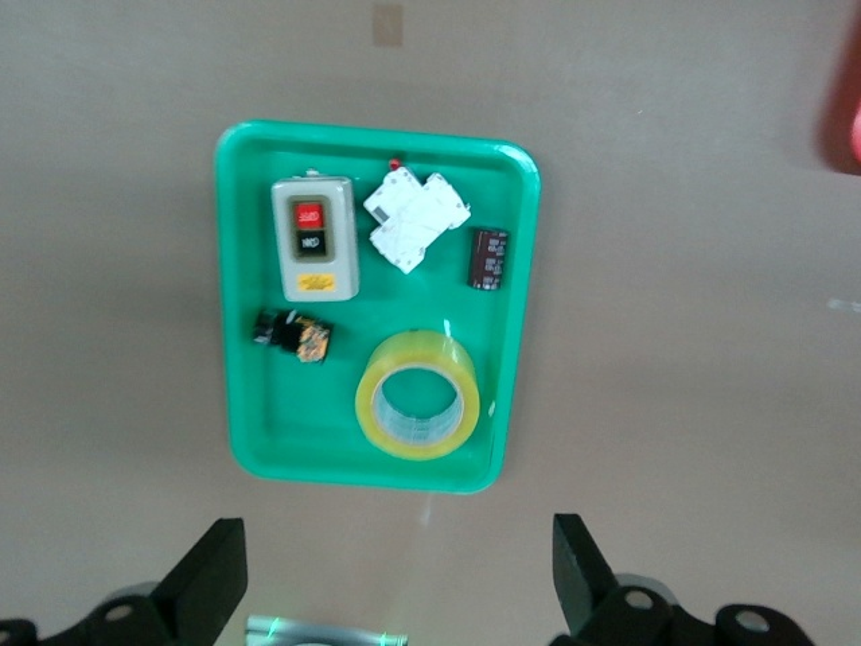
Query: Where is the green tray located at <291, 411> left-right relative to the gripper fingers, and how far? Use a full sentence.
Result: Centering the tool tip on the green tray located at <291, 411> calls for a sideways translation of 13.4 cm to the left.
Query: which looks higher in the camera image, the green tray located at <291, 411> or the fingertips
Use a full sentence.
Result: The green tray located at <291, 411> is higher in the camera image.
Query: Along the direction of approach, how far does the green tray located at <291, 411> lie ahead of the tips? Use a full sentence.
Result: In the pointing direction, the distance still to close between the jaws and the green tray located at <291, 411> is 35.6 cm.
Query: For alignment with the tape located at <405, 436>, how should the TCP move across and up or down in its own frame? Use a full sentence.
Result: The sideways and vertical offset from the gripper's axis to the tape located at <405, 436> is 1.8 cm to the left and 6.7 cm down.
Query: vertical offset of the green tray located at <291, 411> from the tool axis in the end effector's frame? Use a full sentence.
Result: The gripper's vertical error to the green tray located at <291, 411>, expressed in its own frame, is 5.2 cm down.
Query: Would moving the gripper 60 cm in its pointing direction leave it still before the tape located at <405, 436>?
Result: No.
